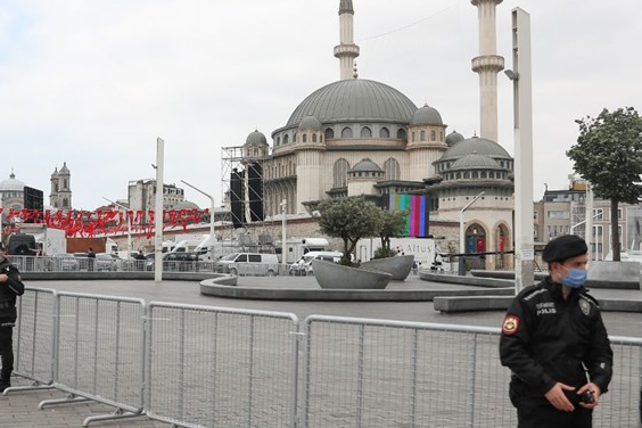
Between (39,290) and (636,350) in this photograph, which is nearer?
(636,350)

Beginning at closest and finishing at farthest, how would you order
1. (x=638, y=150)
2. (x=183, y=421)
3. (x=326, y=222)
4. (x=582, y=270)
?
(x=582, y=270) → (x=183, y=421) → (x=638, y=150) → (x=326, y=222)

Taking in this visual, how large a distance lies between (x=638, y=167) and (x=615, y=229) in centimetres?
236

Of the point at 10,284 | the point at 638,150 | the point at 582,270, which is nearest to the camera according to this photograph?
the point at 582,270

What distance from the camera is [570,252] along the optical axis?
4.18m

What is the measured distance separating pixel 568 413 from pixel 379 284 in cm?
2050

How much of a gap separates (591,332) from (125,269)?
41.1 metres

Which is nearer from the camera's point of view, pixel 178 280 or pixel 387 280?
pixel 387 280

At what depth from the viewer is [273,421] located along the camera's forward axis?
21.3ft

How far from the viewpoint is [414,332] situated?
219 inches

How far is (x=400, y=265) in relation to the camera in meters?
34.9

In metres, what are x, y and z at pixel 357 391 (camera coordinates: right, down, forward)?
(0.25, 1.22, 5.75)

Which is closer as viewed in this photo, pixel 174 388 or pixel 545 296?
pixel 545 296

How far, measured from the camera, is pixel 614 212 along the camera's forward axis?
104 feet

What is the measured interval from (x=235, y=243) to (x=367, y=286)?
161 feet

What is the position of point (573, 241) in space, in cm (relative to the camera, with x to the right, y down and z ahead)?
(122, 14, 417)

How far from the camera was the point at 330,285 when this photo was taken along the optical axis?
82.6 ft

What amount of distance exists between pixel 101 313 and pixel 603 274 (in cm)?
2523

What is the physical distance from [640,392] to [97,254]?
55186 millimetres

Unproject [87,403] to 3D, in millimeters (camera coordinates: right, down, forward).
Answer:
(-2422, 1965, 8449)

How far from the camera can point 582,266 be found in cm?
418

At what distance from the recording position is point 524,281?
17.3 m

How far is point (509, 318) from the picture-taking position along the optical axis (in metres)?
4.26
